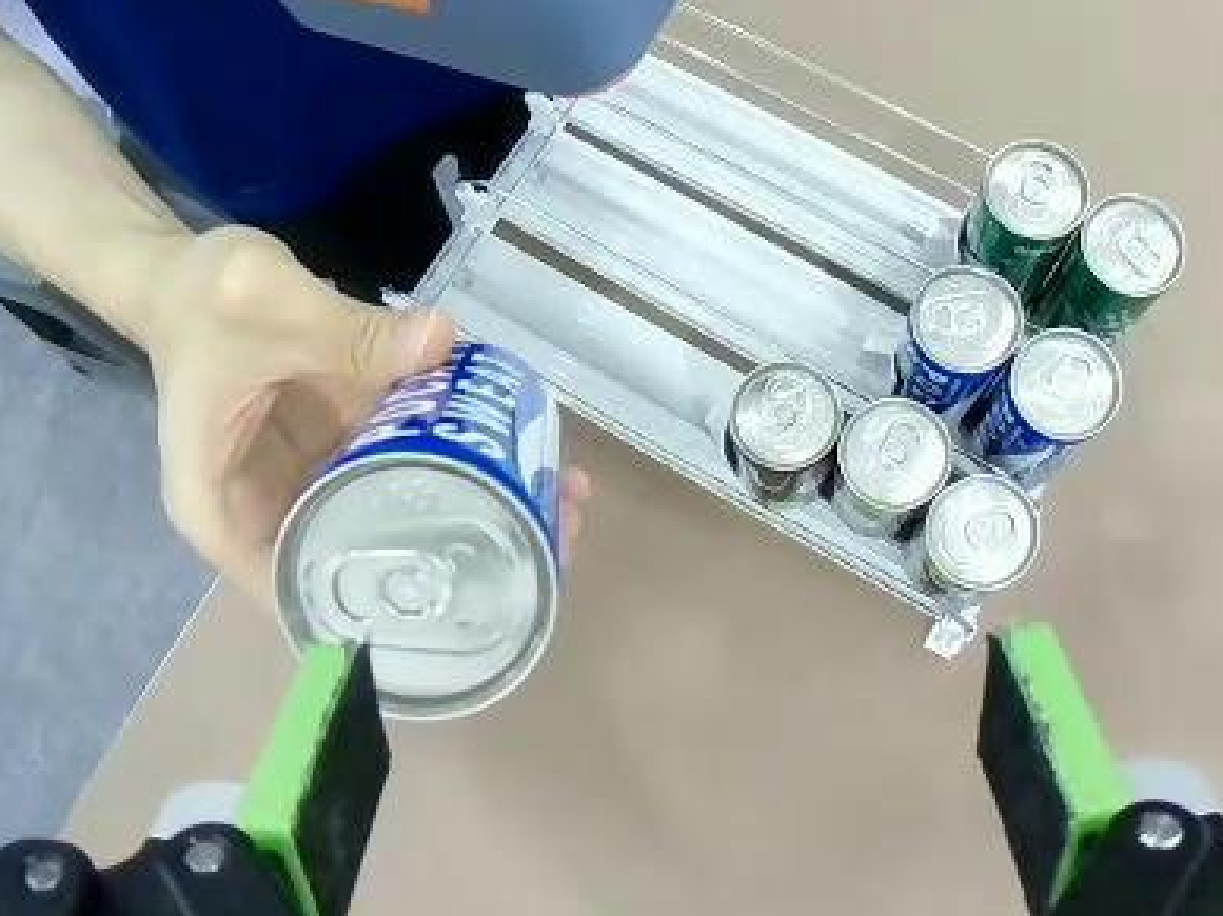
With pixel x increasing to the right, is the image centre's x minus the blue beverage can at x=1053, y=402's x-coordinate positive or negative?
Negative

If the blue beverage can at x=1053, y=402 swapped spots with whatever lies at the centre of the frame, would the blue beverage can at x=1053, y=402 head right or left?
Left

